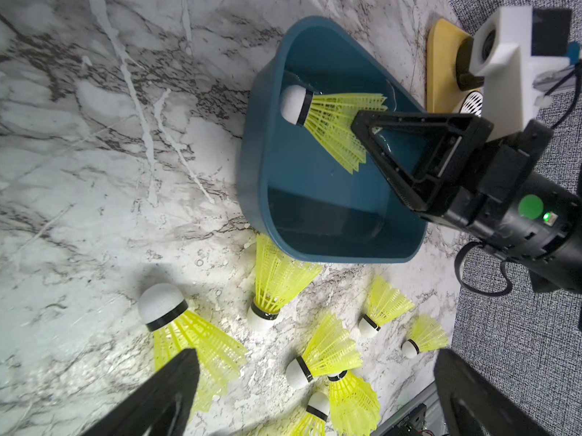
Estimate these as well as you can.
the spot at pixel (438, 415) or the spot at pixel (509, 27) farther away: spot at pixel (438, 415)
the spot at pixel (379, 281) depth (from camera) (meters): 0.332
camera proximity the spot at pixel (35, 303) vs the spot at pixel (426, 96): spot at pixel (35, 303)
